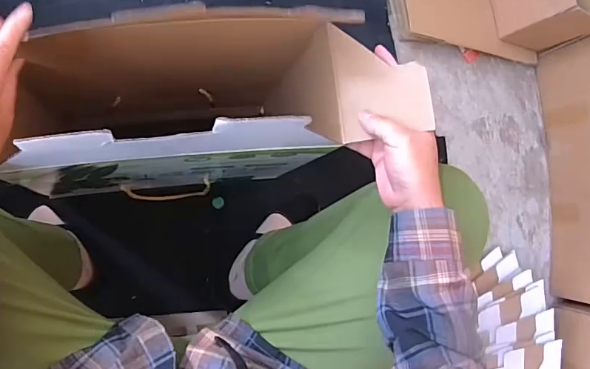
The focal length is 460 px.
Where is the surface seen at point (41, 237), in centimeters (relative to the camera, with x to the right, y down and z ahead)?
(-31.7, 6.4, 50.6)

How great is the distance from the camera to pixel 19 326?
1.143 feet

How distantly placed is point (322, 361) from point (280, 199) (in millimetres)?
372

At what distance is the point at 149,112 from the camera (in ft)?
2.27

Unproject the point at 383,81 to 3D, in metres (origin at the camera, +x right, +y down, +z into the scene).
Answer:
(0.088, -0.097, 0.421)

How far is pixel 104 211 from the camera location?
0.70m

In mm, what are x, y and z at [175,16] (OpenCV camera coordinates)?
(-89, -137, 341)

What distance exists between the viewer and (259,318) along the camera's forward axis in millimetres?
462

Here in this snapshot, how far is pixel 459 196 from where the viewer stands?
18.16 inches

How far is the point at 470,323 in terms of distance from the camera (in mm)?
369

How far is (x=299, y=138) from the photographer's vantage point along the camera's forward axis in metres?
0.38

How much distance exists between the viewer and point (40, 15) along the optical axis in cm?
72.3

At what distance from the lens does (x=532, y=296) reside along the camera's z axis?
90.0 centimetres

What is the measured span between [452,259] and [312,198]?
435 mm
